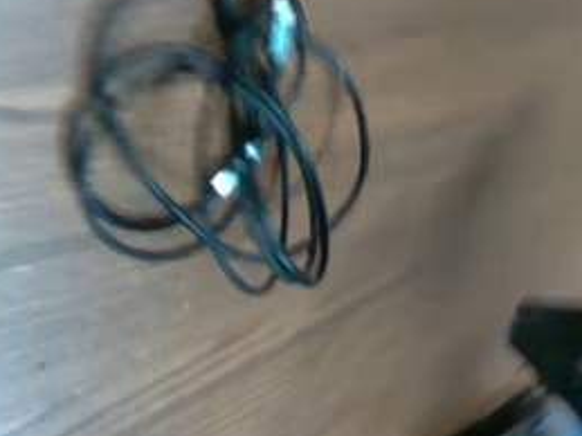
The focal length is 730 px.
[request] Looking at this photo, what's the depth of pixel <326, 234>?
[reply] Approx. 44.6 centimetres
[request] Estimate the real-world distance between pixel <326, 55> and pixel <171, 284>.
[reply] Approx. 14.9 centimetres
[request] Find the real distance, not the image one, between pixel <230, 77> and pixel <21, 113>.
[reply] Approx. 10.2 centimetres
